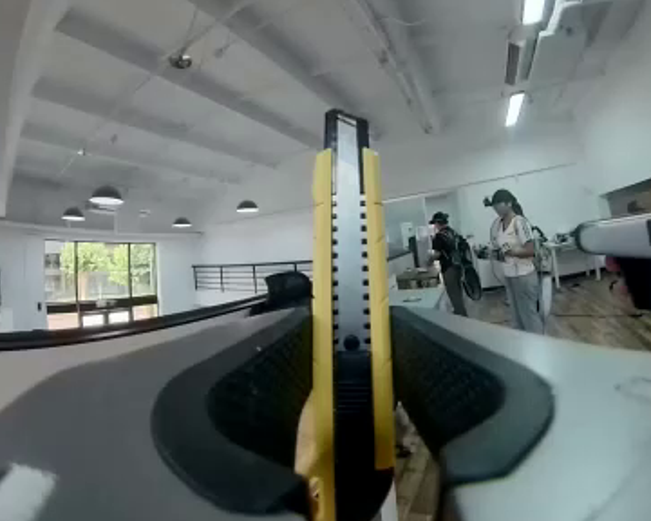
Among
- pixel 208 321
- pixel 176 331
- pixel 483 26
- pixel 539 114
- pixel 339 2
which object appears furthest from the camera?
pixel 539 114

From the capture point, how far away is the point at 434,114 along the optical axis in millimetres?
4266

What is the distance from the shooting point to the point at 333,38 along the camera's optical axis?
2.542 m

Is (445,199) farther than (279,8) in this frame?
Yes

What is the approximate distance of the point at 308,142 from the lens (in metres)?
5.681

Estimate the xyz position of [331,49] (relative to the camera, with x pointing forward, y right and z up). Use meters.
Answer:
(2.763, 0.027, 2.629)

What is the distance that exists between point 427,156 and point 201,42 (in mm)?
4836

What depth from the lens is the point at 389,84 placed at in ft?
11.600

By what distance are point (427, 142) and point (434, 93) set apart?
1.725 meters

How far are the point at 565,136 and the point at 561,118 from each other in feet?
1.328

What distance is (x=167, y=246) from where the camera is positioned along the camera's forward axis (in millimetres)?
6813

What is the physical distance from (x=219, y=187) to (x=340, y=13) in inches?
228.17

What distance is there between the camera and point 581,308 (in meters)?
2.873

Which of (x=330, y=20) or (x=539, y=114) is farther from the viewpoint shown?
(x=539, y=114)

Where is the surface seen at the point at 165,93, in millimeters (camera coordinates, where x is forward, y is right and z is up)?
(3462, -2618, 2444)

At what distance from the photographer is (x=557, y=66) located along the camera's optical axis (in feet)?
7.718

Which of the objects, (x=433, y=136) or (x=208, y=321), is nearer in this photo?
(x=208, y=321)

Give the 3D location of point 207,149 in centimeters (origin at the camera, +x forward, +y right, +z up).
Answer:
(528.6, -258.3, 223.8)

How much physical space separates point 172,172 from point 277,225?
2.895 meters

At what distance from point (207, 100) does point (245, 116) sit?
70.4 centimetres

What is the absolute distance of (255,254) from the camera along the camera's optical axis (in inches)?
261.36

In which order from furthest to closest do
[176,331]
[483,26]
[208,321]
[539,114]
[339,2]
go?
[539,114], [483,26], [339,2], [208,321], [176,331]

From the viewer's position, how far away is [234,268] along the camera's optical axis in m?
6.879
